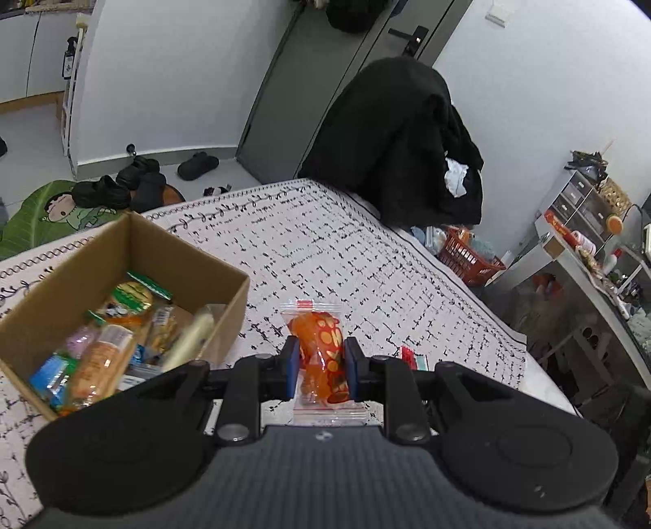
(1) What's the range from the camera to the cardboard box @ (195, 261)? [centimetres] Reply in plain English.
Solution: Approximately 25.9 cm.
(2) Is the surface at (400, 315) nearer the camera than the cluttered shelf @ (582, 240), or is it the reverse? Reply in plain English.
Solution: The surface at (400, 315) sits closer.
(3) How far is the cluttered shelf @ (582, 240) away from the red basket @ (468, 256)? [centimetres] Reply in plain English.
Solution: They're about 36.5 cm apart.
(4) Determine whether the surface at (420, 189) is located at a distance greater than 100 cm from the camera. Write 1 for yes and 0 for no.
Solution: 0
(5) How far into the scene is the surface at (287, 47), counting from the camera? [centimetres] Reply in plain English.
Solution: 115.9 cm.
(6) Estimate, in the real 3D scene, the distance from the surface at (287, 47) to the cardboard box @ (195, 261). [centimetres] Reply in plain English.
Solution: 140.1 cm
